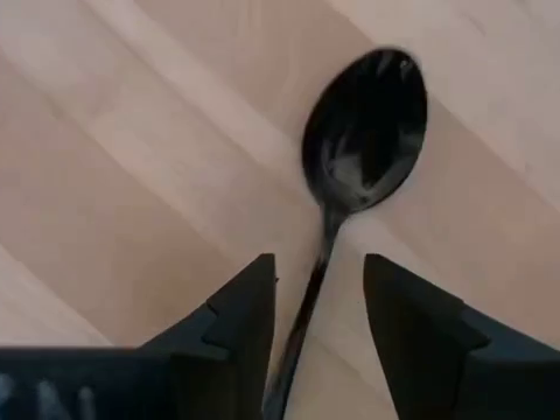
How much is the distance from the surface at (198, 291) to the dark spoon located at (363, 123)? No need to be exact. Use a full sentence.
The 3D distance between the surface at (198, 291) and the dark spoon located at (363, 123) comes to 8 centimetres.
Depth reading at the dark spoon located at (363, 123)? No need to be exact. Use a full sentence.
The camera is separated from the dark spoon located at (363, 123) by 12 centimetres.
Quick one: depth of the surface at (498, 307)? No need to be exact. Use a full sentence.
The surface at (498, 307) lies at roughly 13 centimetres from the camera.
Estimate how far from the lens the surface at (96, 303) is. No need to be exact. Use a full sentence.
The camera sees the surface at (96, 303) at a depth of 12 centimetres.
